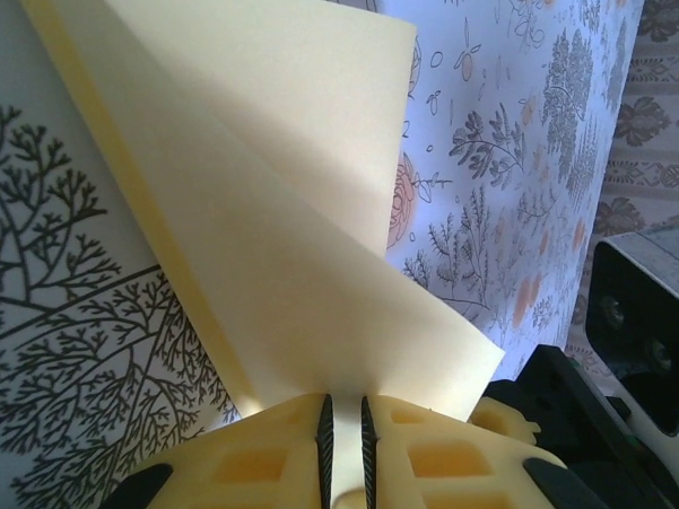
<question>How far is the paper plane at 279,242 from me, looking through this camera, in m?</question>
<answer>about 0.083 m</answer>
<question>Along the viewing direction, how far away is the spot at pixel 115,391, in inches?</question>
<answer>about 2.8 in</answer>
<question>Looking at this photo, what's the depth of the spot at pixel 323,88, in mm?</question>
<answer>about 93 mm</answer>
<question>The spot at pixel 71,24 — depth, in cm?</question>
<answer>about 5.5 cm</answer>
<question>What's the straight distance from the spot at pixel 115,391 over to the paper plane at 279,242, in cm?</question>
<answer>about 3.7 cm</answer>
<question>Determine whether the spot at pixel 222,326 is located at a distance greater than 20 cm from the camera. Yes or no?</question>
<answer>no</answer>
